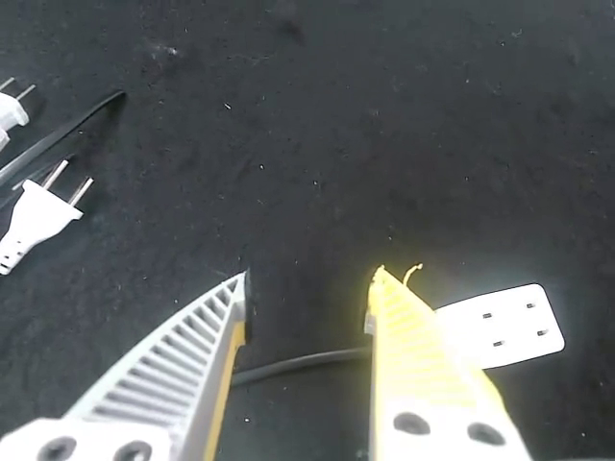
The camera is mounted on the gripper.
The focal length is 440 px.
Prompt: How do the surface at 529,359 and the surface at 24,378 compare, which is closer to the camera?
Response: The surface at 24,378

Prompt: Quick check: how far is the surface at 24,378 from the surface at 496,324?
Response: 19.2 cm

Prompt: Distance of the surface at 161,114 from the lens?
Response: 22.8 cm

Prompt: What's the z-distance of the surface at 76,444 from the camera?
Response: 6.9 cm

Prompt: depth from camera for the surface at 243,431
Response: 17.4 cm

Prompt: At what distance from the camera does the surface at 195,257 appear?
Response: 19.9 cm

